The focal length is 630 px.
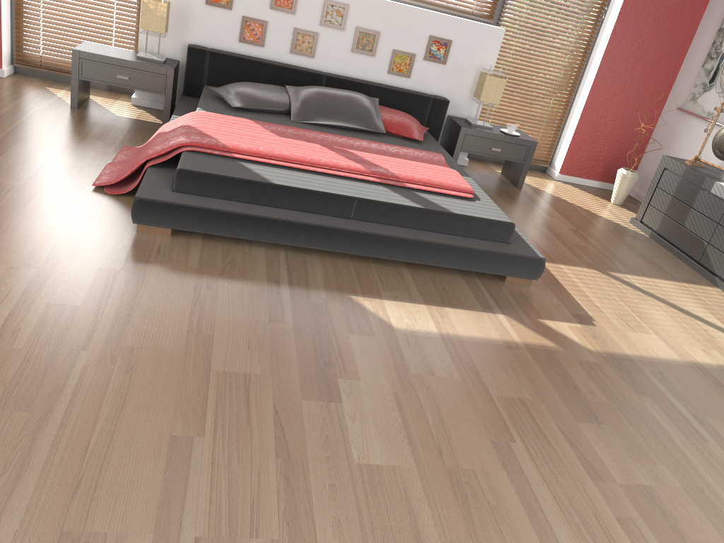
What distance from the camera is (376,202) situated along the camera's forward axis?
3.32m

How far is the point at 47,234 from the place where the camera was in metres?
2.83

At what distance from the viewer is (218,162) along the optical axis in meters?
3.29

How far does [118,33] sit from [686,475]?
4976 mm

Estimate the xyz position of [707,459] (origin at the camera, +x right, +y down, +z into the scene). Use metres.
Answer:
(1.33, 0.73, 2.41)

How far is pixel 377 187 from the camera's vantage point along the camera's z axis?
3.53m

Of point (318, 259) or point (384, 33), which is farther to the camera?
point (384, 33)

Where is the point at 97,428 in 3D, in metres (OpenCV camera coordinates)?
(-0.78, 0.46, 1.85)

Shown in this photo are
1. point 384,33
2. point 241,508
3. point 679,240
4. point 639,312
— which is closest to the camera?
point 241,508

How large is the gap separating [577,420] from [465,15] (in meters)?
4.07

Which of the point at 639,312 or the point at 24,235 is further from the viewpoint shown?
the point at 639,312

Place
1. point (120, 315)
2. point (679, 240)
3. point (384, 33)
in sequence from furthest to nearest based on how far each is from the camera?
point (384, 33)
point (679, 240)
point (120, 315)

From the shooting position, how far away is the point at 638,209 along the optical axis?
5.76 metres

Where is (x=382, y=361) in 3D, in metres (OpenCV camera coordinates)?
(0.08, 0.36, 2.51)

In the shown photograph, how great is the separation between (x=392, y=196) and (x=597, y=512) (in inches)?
76.4

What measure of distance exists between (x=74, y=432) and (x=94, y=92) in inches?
161

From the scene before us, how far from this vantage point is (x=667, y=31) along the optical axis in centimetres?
559

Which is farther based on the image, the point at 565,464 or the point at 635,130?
the point at 635,130

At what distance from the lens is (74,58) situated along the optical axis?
4458mm

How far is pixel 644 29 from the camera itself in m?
5.55

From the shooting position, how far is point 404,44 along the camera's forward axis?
5.20m

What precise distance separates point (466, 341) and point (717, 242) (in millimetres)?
2585

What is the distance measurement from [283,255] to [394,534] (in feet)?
5.66
